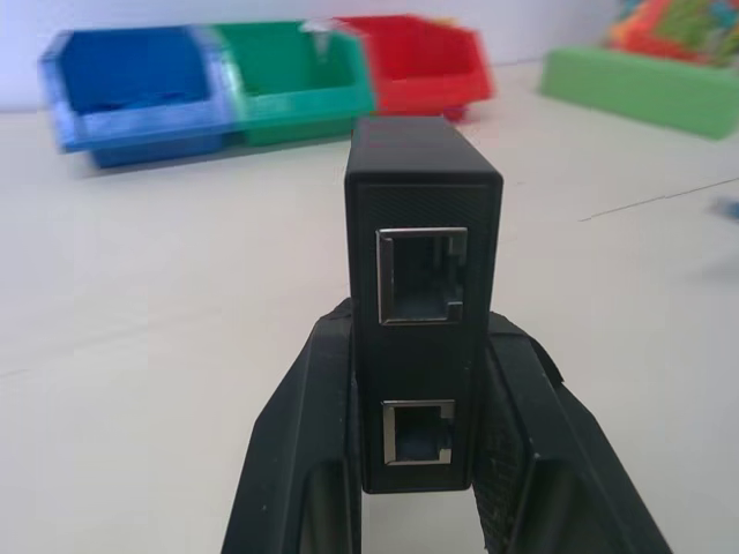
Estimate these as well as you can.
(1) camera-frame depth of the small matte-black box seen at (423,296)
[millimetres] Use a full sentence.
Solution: Along the camera's viewing axis, the small matte-black box seen at (423,296) is 68 mm out.
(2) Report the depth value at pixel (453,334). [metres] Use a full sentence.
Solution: Seen from the camera, pixel (453,334) lies at a depth of 0.069 m.
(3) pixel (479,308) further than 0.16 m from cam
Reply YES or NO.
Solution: NO
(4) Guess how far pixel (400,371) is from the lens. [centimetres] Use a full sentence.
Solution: Pixel (400,371) lies at roughly 7.2 cm from the camera.
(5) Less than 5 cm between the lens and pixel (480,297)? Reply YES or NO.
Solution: NO
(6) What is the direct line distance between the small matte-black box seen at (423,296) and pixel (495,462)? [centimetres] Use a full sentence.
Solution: The 3D distance between the small matte-black box seen at (423,296) and pixel (495,462) comes to 2.7 cm.
